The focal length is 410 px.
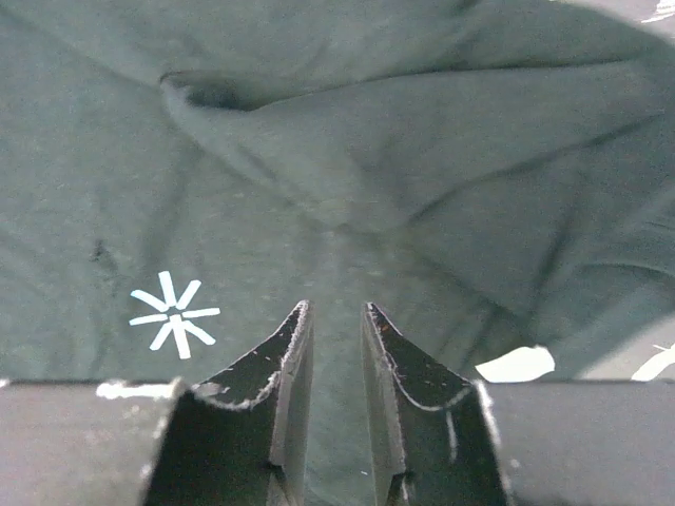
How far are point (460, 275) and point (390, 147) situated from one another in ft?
0.25

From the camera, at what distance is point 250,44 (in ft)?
0.66

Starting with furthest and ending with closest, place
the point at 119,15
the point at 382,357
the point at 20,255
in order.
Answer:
1. the point at 20,255
2. the point at 119,15
3. the point at 382,357

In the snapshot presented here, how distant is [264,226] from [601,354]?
0.638 ft

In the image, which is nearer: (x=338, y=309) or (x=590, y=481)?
(x=590, y=481)

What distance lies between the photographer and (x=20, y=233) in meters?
0.24

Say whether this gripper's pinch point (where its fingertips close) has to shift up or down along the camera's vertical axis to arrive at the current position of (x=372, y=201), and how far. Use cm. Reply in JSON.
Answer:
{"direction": "up", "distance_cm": 4.8}

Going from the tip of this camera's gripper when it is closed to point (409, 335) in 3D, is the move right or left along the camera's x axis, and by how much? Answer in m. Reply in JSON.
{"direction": "right", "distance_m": 0.040}

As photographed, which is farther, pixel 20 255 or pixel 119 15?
pixel 20 255

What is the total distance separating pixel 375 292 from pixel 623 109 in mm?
148

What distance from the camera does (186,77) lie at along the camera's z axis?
21.0 cm

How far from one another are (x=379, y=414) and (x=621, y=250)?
170 millimetres

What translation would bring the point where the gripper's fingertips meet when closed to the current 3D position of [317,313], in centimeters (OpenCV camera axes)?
(-1.2, 1.2, 8.4)

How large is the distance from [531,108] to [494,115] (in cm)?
1.7

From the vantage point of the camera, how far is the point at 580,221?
20.5 centimetres

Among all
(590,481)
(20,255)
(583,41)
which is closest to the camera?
(590,481)

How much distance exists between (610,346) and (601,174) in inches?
3.60

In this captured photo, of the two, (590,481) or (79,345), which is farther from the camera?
(79,345)

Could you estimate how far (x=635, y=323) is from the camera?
214 millimetres

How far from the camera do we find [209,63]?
207 mm

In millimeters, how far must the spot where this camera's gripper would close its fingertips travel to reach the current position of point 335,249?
77

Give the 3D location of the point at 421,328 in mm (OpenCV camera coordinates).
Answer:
(44, 39, 228)

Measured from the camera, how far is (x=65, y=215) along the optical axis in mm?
235

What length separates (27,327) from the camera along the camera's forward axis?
0.842 ft

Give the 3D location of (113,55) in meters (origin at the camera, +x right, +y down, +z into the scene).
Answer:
(-0.118, -0.105, 0.211)

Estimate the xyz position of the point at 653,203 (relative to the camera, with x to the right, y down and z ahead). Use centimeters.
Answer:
(15.2, -2.6, 19.9)

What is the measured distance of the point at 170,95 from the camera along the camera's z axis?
8.33 inches
